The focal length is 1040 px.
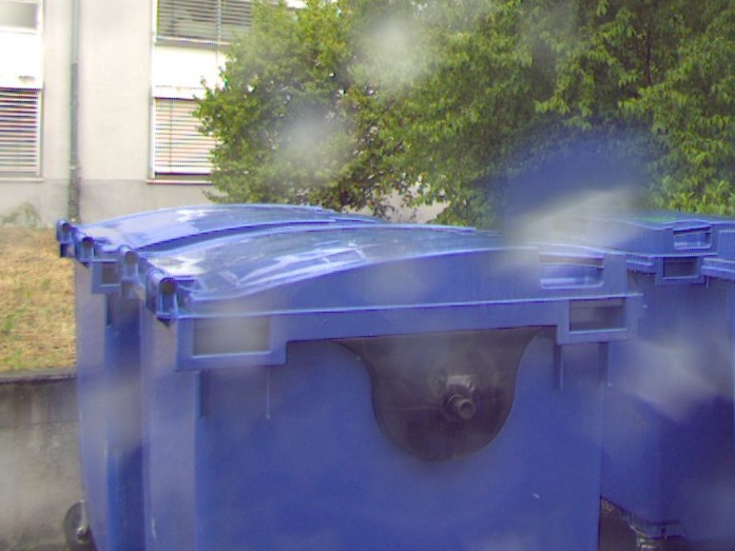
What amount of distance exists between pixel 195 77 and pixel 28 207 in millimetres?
2967

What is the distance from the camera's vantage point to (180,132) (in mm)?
17203

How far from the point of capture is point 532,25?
804 cm

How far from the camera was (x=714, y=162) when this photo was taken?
689 cm

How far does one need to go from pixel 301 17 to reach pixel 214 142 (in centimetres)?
196

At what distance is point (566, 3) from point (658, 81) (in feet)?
3.77

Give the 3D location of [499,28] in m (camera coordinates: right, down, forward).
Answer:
(1.07, -1.91, 8.20)

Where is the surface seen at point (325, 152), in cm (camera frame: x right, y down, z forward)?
(-50, -147, 1290)

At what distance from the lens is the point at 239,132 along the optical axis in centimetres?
1493

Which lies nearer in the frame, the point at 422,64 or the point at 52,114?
the point at 422,64

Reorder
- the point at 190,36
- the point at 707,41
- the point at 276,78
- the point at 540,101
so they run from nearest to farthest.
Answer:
the point at 707,41 < the point at 540,101 < the point at 276,78 < the point at 190,36

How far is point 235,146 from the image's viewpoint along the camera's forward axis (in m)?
13.5

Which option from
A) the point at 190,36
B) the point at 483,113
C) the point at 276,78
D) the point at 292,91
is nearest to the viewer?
the point at 483,113

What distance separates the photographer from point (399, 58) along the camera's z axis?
8.67m

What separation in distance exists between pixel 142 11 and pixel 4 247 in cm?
684

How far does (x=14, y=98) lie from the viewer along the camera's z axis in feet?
52.6

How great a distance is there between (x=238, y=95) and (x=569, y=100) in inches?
256

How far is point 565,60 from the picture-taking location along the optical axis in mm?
7409

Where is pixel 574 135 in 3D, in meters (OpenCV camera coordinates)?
(1.61, -1.04, 7.90)

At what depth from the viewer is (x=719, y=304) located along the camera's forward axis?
3.25 metres

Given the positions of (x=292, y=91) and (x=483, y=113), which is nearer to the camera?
(x=483, y=113)

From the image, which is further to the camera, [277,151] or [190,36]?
[190,36]

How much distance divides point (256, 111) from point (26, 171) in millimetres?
4257
